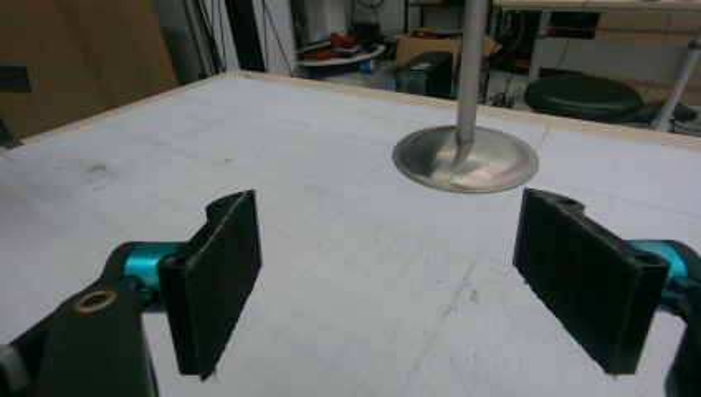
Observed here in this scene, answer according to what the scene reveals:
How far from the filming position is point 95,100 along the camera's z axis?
1738 mm

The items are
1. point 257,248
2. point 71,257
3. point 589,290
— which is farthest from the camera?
point 71,257

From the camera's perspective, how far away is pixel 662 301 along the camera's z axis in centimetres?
6.6

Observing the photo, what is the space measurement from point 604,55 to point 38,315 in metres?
2.090

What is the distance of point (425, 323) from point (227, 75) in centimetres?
70.1

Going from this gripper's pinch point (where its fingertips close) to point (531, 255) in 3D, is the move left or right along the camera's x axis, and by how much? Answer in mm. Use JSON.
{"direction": "right", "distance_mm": 39}

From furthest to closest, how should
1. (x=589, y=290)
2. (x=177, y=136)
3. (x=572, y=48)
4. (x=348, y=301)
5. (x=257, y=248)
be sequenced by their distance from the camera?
(x=572, y=48) > (x=177, y=136) > (x=348, y=301) > (x=257, y=248) > (x=589, y=290)

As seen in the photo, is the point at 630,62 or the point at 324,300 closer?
the point at 324,300

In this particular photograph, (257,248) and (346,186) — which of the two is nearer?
(257,248)

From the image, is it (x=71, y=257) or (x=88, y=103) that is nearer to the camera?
(x=71, y=257)

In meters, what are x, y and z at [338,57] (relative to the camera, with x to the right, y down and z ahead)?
(-0.104, -1.199, 3.052)

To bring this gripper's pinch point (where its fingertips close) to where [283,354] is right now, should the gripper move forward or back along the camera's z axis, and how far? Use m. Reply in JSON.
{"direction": "forward", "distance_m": 0.092}

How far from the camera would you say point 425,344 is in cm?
20.3

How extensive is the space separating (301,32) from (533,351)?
3.406 meters

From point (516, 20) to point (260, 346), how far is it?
2836 millimetres

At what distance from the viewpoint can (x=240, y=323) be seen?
22.4cm

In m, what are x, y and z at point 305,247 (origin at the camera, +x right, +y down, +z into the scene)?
(-0.035, 0.038, 0.278)

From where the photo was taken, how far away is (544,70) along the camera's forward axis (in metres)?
1.867

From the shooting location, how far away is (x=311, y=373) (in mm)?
194

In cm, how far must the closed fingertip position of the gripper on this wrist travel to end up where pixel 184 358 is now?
6.5

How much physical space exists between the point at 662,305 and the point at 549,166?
32.2 cm

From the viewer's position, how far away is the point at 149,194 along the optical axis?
0.361m

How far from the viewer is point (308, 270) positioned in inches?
10.16

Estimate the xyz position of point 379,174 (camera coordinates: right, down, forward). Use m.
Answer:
(0.029, -0.024, 0.361)

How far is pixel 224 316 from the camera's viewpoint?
77 mm

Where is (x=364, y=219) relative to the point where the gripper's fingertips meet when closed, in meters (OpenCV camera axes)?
(0.003, 0.011, 0.191)

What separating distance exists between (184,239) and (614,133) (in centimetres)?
45.9
